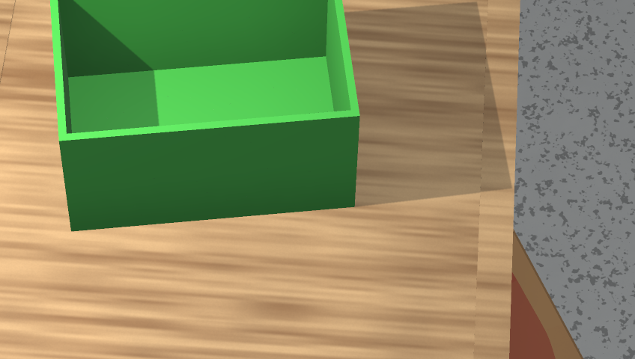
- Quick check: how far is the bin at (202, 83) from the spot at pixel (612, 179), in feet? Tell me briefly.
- Straight line: 4.0 feet.
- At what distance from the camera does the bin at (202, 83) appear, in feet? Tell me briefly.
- Maybe 3.5 feet.
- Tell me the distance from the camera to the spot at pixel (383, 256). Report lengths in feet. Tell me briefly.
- Close to 3.4 feet.
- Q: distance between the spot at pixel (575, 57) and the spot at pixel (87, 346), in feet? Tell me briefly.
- Looks like 4.5 feet.
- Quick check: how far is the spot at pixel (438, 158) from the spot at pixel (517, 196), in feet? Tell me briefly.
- Somewhere around 3.8 feet.
